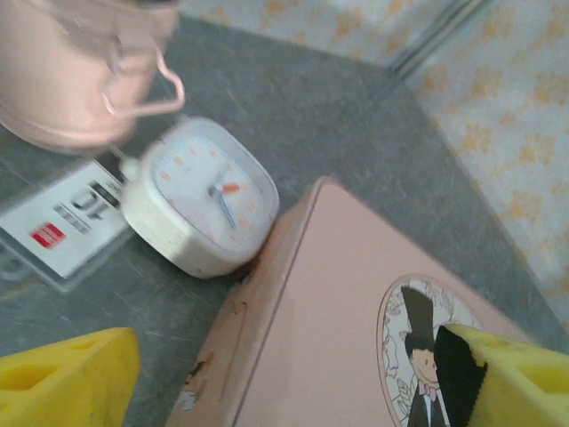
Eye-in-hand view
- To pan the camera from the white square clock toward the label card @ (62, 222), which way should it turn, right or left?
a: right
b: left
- b
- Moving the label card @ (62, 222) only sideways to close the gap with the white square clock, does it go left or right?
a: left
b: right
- b
